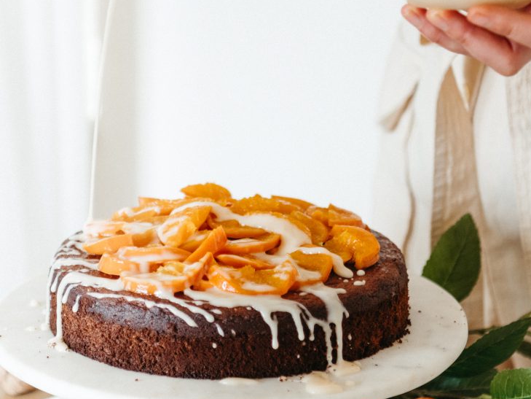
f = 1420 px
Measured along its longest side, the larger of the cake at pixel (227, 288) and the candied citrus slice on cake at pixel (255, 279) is the cake.
